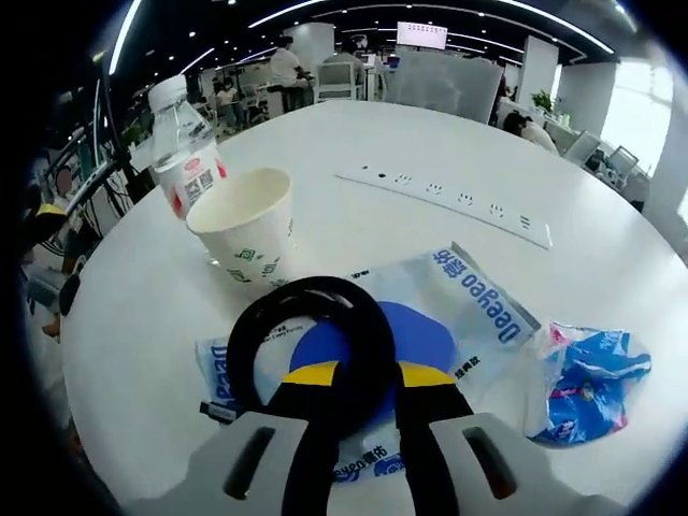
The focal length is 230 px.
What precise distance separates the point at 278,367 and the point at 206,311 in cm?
10.0

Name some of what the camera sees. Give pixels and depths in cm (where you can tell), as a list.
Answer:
- water bottle (183, 145)
- wipes packet (473, 296): 15.3 cm

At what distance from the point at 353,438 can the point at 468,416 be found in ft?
0.255

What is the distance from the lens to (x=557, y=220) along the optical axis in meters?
0.262

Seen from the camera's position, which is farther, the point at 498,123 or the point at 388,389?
the point at 498,123

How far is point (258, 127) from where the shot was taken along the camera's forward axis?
558 mm

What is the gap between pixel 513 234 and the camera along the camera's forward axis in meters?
0.233

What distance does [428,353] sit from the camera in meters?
0.134

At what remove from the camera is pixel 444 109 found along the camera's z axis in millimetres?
736

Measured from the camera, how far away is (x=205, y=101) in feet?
9.854

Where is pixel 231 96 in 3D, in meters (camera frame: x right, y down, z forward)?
(-2.608, -3.299, 2.989)

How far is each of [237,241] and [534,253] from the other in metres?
0.292

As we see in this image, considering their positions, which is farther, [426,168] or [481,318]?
[426,168]

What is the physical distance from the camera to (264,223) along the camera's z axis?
123mm

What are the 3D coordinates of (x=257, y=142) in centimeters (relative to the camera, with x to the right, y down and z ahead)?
(-25.6, -29.2, 44.7)

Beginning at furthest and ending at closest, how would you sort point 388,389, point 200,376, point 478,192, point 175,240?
1. point 478,192
2. point 175,240
3. point 200,376
4. point 388,389

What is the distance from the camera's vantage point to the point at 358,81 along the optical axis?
2.362 metres

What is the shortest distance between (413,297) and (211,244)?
14.4 cm
